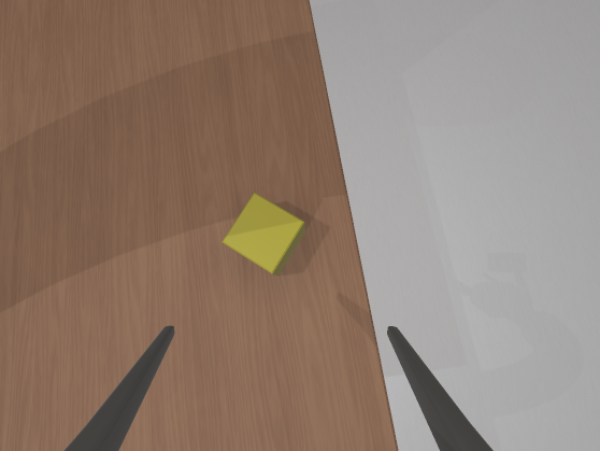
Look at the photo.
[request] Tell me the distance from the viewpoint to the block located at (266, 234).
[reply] It's about 23.1 cm away.
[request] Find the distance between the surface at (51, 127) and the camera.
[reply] I'd estimate 30.5 cm.
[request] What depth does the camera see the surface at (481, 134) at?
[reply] Somewhere near 126.4 cm.
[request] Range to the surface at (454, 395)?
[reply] Estimated at 108.7 cm.
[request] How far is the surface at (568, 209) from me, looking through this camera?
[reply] Depth: 119.6 cm.
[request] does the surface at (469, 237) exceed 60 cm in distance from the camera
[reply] yes
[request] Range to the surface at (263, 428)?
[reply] It's 24.8 cm away.
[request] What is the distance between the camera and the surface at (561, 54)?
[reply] 132.1 cm, roughly.
